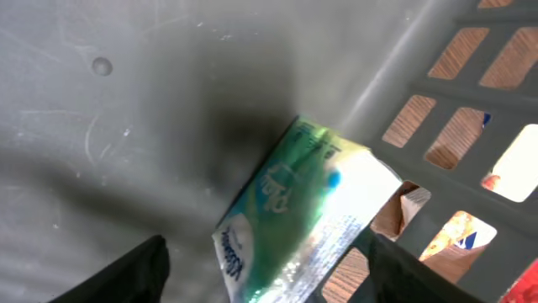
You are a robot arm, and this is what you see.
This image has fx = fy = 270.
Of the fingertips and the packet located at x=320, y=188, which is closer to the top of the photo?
The packet located at x=320, y=188.

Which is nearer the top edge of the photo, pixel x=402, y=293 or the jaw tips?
The jaw tips.

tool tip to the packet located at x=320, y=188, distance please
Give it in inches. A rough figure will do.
Roughly 1 in.

